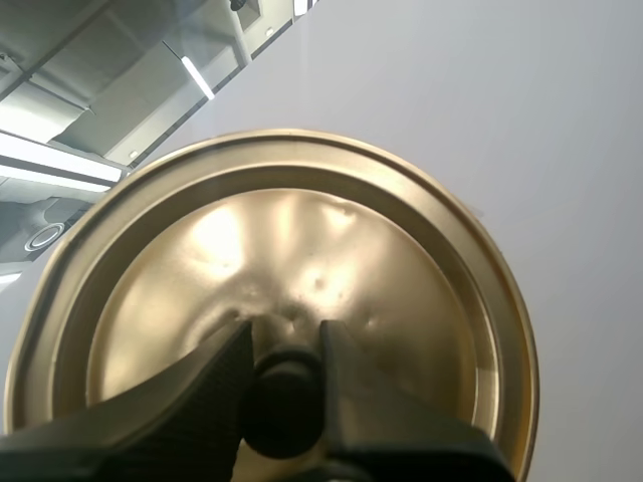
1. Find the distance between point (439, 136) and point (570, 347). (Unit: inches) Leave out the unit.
9
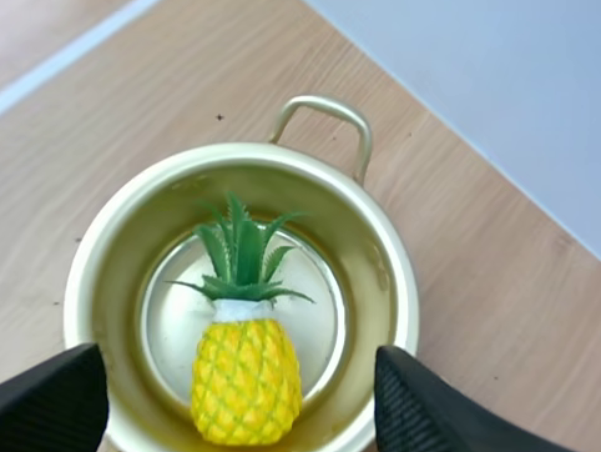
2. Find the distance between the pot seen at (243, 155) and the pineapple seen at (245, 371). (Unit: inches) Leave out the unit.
4
